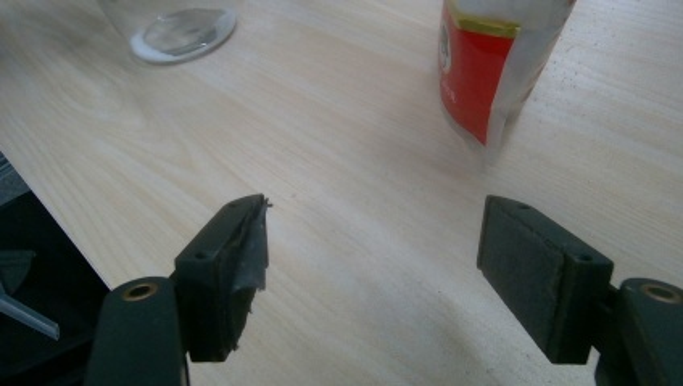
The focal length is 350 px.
Question: I need the actual distance from the spot at <253, 324> to the spot at <327, 68>, not the on-screen one.
A: 0.155 meters
B: 0.044 meters
C: 0.024 meters
D: 0.083 meters
Answer: A

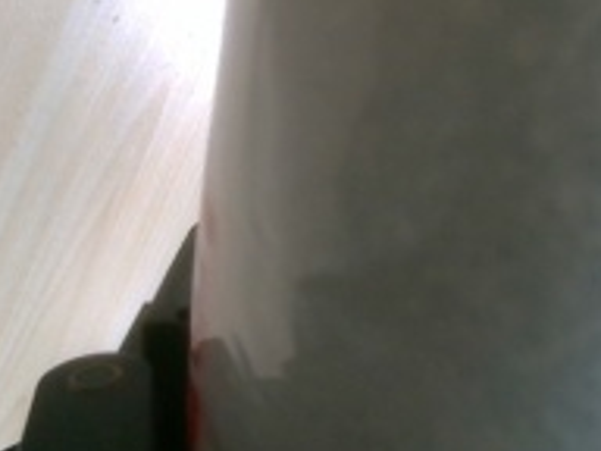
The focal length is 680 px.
Question: I need the actual distance from the spot at <98, 180> to the spot at <148, 170>, not the on-screen one.
A: 0.019 meters
B: 0.032 meters
C: 0.012 meters
Answer: B

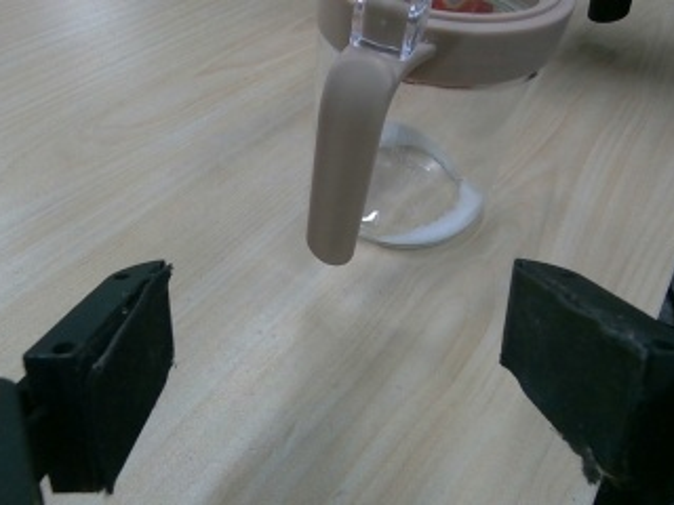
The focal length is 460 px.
Question: I need the actual distance from the spot at <397, 102> to the spot at <30, 259>, not the on-screen one.
A: 0.110 meters
B: 0.155 meters
Answer: B

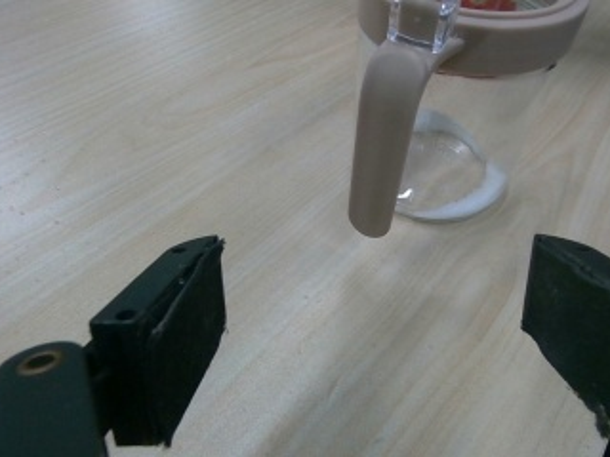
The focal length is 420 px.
Question: I need the actual distance from the spot at <250, 136> to the spot at <199, 429>, not the on-screen one.
A: 0.072 meters
B: 0.154 meters
Answer: B

